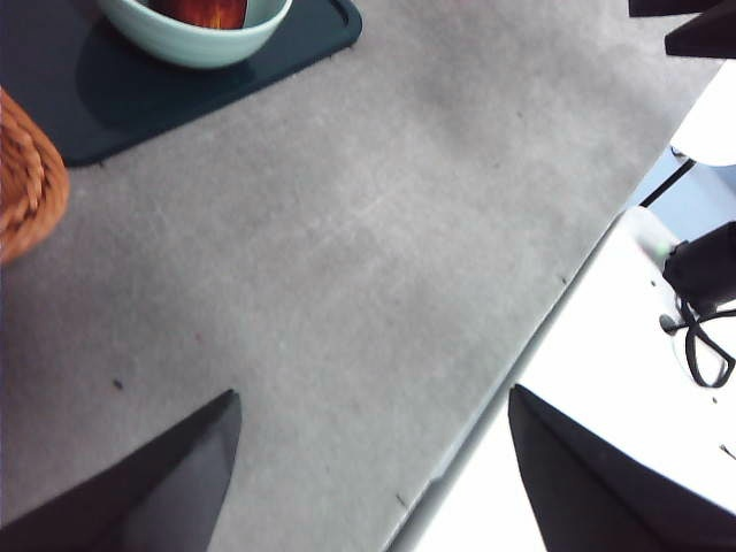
Input: Would you say the dark tray at (100, 97) or the brown woven wicker basket at (35, 178) is farther from the gripper's fingertips?
Output: the dark tray
Input: Is the bowl at (185, 45) currently positioned right of the claw? True or false?
Output: false
Input: Tell me if the bowl at (185, 45) is up or down from the brown woven wicker basket at (35, 178) in this photo.
Output: up
